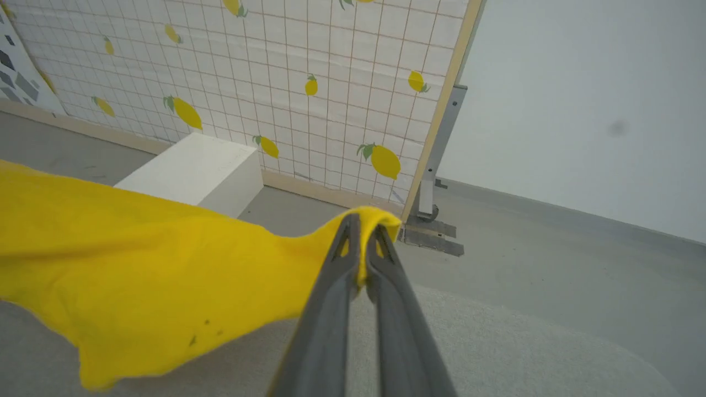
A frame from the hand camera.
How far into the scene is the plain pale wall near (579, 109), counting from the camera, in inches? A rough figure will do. 26 inches
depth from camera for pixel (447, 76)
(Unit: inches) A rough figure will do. 21 inches
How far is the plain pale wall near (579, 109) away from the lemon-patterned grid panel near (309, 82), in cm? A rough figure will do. 65 centimetres
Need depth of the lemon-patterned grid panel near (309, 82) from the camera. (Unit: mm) 628 millimetres
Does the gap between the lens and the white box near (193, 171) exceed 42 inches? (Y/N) N
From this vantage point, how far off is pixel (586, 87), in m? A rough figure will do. 0.62 metres
